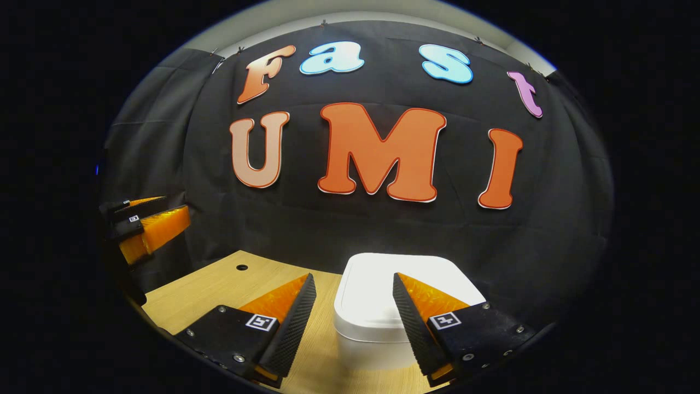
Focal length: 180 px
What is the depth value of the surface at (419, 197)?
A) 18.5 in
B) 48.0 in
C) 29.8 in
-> A
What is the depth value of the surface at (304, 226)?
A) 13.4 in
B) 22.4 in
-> B
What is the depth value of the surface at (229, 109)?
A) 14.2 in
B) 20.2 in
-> B
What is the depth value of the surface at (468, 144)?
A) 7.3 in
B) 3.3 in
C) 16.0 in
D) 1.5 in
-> C
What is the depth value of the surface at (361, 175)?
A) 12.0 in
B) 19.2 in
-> B
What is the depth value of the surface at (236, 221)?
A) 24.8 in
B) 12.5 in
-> A
